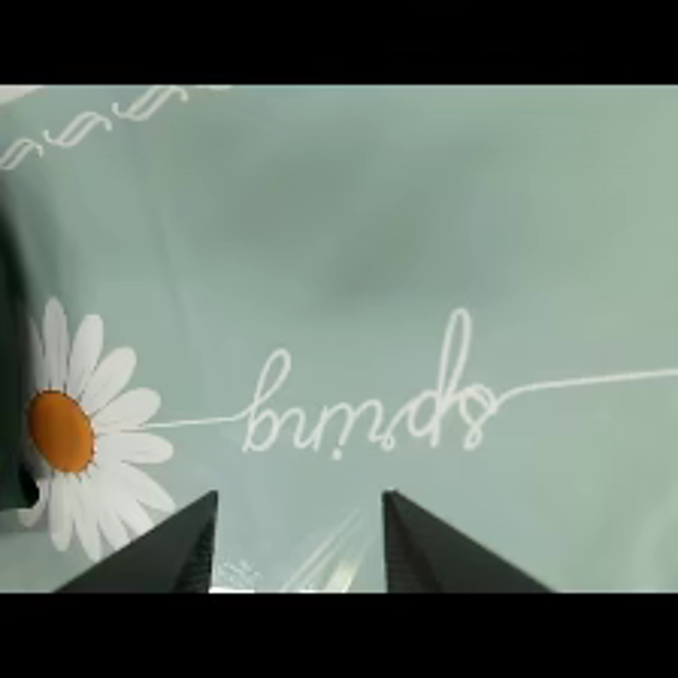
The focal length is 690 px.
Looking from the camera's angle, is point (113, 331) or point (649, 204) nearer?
point (649, 204)

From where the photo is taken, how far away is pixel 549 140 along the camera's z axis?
192mm

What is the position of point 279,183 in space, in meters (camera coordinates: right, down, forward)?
(-0.005, -0.065, 0.234)

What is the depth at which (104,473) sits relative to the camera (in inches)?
12.43

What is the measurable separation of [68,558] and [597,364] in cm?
26.2

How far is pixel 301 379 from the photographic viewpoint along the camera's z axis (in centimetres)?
25.3

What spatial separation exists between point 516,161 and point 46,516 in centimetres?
26.9

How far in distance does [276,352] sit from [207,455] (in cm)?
5.9

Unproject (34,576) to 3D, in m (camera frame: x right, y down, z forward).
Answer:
(-0.134, 0.104, 0.360)

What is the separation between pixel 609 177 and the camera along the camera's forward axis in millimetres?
187

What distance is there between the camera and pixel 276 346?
0.253m

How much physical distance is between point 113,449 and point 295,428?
95 mm

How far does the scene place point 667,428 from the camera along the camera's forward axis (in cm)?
19.7

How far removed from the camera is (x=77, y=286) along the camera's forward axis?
29.2 cm

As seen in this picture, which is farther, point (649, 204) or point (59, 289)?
point (59, 289)

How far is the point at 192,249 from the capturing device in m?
0.259

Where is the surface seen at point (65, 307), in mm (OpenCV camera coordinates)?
(-99, -30, 299)

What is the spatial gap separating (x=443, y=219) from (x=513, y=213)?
2.0 cm

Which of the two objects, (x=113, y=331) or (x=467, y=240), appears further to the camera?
(x=113, y=331)

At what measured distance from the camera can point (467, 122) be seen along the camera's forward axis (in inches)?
7.89

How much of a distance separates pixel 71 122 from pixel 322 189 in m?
0.109
